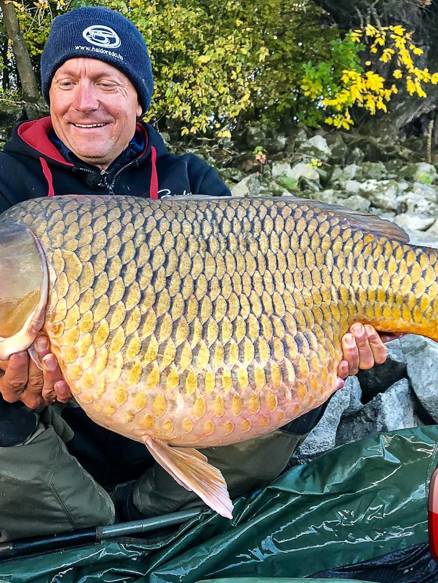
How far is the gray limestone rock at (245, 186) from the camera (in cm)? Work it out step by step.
Endpoints: (231, 188), (260, 188)
Real size ~ 23.0 cm
Size in pixels = 260 - 231 = 29 px
Focal length ~ 620 px
Depth = focal length * real size / size in pixels = 620 * 23.0 / 29 = 491.7 cm
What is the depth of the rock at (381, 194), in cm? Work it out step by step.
Endpoints: (358, 192), (398, 191)
Real size ~ 33.9 cm
Size in pixels = sqrt((398 - 358)**2 + (192 - 191)**2) = 40 px
Depth = focal length * real size / size in pixels = 620 * 33.9 / 40 = 525.5 cm
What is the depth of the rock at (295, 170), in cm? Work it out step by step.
Endpoints: (271, 171), (318, 171)
Real size ~ 40.8 cm
Size in pixels = 318 - 271 = 47 px
Depth = focal length * real size / size in pixels = 620 * 40.8 / 47 = 538.2 cm
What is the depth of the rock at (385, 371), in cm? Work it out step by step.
Endpoints: (399, 339), (364, 404)
Real size ~ 25.3 cm
Size in pixels = sqrt((399 - 364)**2 + (404 - 339)**2) = 74 px
Depth = focal length * real size / size in pixels = 620 * 25.3 / 74 = 212.0 cm
